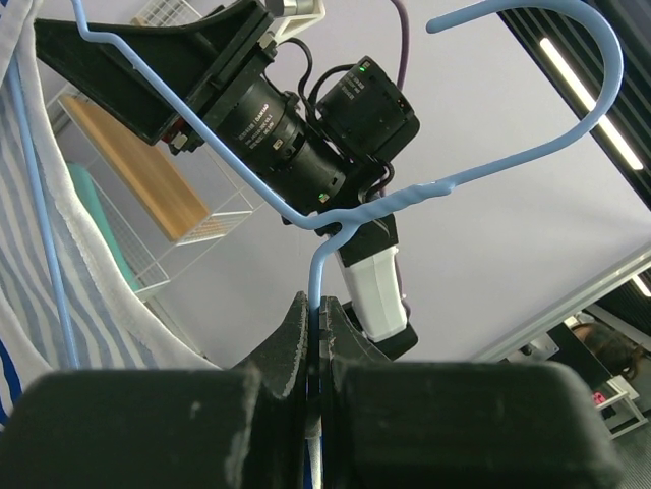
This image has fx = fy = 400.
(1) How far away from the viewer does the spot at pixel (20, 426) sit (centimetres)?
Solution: 3.1 centimetres.
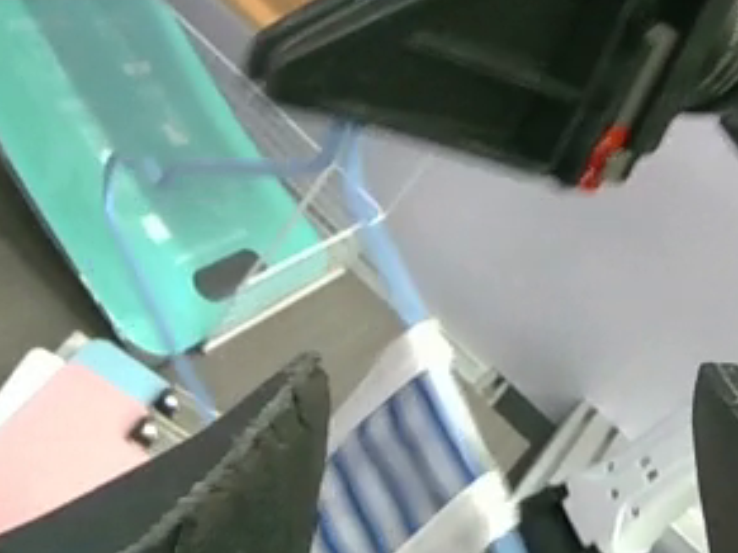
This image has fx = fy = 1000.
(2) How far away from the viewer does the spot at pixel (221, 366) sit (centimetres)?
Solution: 81.2 centimetres.
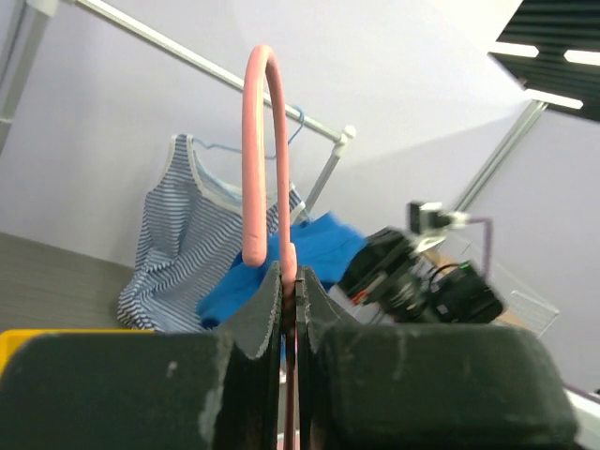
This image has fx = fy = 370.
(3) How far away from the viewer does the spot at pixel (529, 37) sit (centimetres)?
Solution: 273.4 centimetres.
